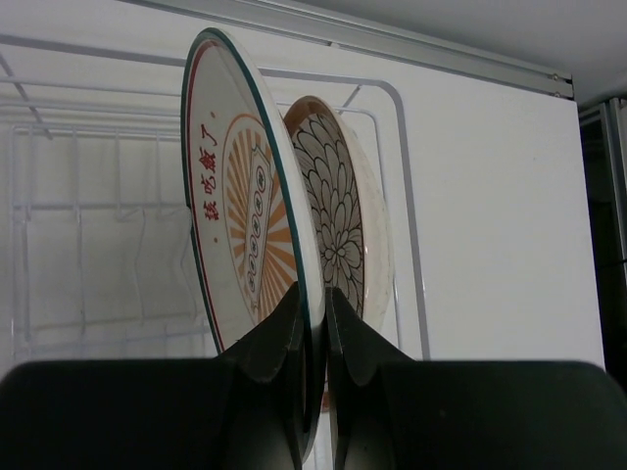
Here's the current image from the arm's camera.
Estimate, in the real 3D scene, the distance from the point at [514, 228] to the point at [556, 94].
Approximately 25.7 cm

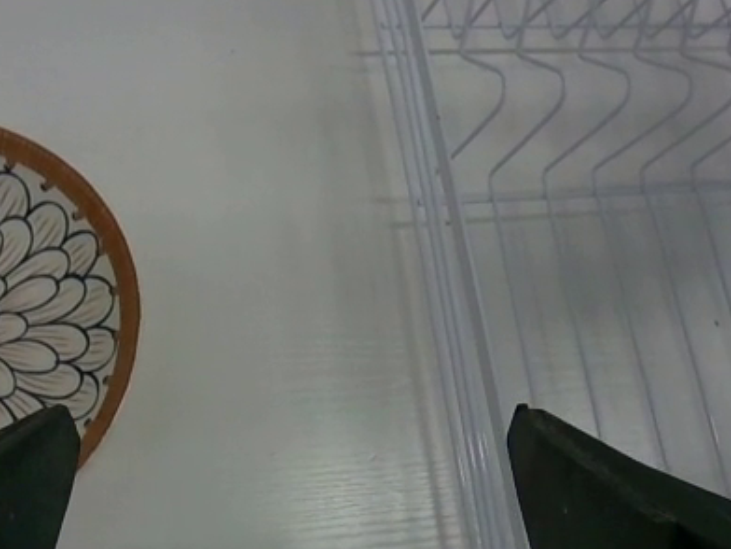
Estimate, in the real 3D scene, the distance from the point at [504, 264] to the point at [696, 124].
Approximately 16.6 cm

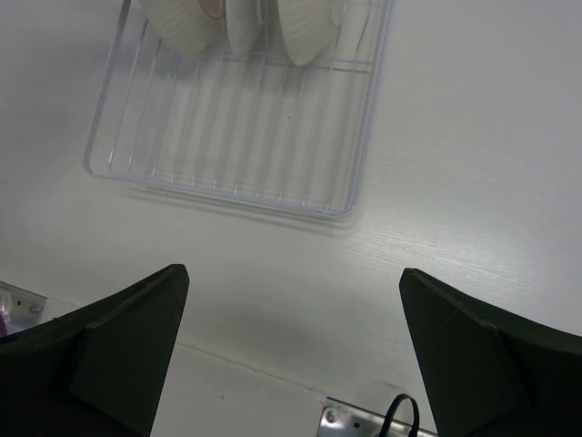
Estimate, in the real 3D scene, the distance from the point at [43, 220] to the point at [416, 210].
Approximately 52.4 cm

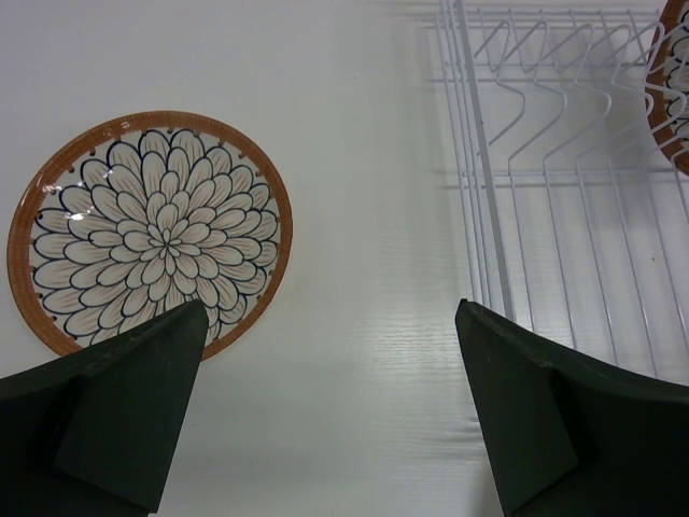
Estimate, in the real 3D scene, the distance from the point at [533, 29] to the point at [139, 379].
Approximately 47.4 cm

